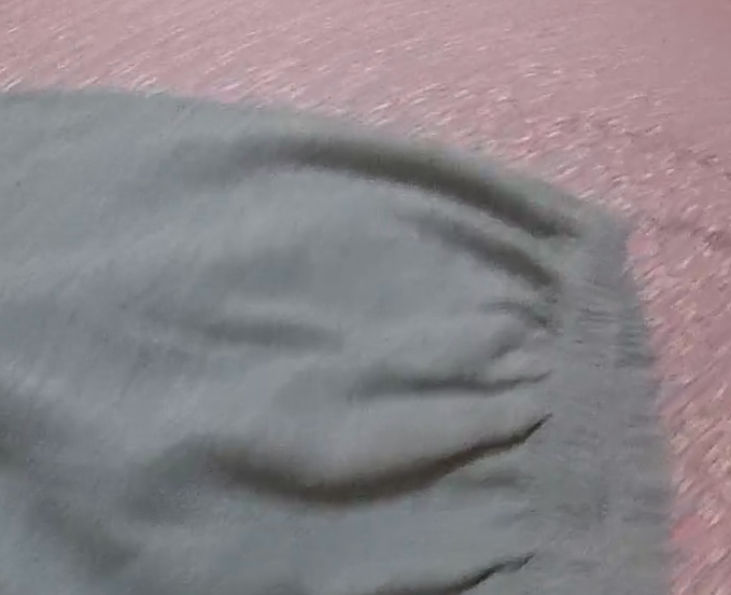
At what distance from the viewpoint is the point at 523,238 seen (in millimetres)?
254

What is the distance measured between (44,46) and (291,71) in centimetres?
15.4

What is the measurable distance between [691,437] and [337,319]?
0.142 m

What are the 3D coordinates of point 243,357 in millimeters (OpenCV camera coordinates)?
(-36, 18, 191)

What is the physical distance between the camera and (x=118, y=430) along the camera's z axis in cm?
16.6

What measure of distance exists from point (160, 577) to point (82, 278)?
0.111 metres

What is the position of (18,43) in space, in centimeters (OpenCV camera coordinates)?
(-20.3, -17.7, 36.3)

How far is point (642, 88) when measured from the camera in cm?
45.1

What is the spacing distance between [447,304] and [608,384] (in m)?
0.066

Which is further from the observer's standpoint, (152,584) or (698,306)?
(698,306)

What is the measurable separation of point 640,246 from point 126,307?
0.779 ft

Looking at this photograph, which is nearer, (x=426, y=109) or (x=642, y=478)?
(x=642, y=478)

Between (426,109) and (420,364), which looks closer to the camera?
(420,364)

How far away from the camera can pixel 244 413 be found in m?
0.176

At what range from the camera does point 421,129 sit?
0.334 meters

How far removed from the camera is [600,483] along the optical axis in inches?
7.74

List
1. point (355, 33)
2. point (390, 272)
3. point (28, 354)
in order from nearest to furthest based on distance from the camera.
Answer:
point (28, 354) < point (390, 272) < point (355, 33)

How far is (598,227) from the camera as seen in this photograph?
291mm

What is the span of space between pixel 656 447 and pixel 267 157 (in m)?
0.186

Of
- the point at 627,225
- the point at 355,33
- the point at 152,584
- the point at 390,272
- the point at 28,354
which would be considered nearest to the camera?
the point at 152,584

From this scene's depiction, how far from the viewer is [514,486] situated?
0.185 meters

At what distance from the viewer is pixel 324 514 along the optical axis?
0.162 meters

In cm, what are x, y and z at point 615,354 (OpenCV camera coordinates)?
(9.6, 1.6, 23.8)
